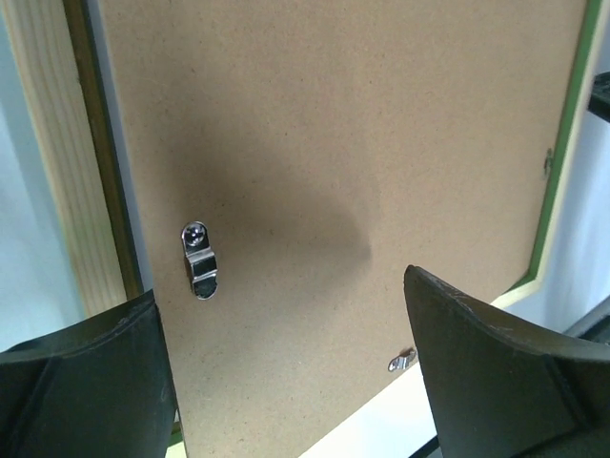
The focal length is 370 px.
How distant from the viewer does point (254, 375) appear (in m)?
0.15

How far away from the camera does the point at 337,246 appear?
0.17 meters

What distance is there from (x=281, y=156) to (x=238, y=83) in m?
0.03

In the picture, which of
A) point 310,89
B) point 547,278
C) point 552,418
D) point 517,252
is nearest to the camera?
point 552,418

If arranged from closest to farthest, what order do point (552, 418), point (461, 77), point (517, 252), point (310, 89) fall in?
point (552, 418) → point (310, 89) → point (461, 77) → point (517, 252)

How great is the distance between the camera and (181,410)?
135 millimetres

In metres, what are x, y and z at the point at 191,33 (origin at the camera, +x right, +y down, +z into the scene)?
(-0.032, -0.055, 0.103)

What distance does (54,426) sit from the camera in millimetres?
65

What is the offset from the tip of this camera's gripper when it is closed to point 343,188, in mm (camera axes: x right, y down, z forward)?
(17, -36, 9)

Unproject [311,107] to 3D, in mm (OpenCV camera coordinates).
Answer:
(1, -45, 136)

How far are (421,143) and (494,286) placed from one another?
0.16m

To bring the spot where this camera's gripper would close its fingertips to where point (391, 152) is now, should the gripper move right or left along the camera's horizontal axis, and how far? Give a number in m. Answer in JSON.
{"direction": "right", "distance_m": 0.041}

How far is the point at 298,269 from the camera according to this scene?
154 millimetres

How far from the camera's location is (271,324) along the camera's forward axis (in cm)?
15.3

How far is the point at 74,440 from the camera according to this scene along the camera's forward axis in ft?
0.23

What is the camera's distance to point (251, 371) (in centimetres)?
15.3

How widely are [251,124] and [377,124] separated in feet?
0.21

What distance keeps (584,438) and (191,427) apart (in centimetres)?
12.8

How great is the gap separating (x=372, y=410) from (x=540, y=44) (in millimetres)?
275

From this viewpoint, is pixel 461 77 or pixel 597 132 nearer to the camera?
pixel 461 77

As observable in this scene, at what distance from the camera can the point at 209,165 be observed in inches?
4.61

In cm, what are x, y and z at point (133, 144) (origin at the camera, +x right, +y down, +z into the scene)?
(-4.7, -2.4, 10.1)

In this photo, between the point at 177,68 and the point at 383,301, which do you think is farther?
the point at 383,301

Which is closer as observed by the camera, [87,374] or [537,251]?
[87,374]

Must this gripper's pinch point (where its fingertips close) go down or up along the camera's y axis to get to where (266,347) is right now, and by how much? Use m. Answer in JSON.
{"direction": "down", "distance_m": 0.031}

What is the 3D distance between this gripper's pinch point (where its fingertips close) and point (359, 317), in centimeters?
5.7

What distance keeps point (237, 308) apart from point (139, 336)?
1.90 inches
